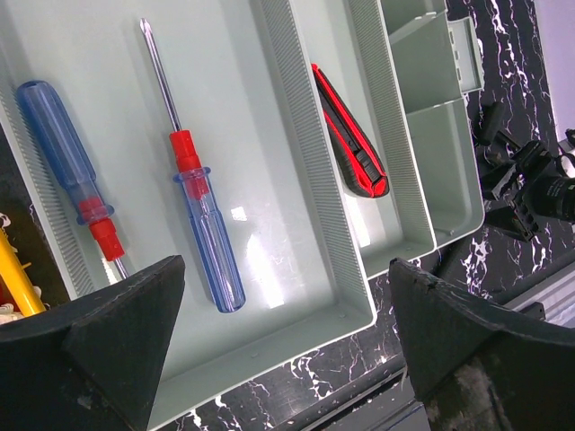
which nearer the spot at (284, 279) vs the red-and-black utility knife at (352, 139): spot at (284, 279)
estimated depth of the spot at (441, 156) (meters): 0.463
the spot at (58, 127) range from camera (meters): 0.190
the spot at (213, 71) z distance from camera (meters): 0.231
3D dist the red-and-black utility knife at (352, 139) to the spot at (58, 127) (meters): 0.234
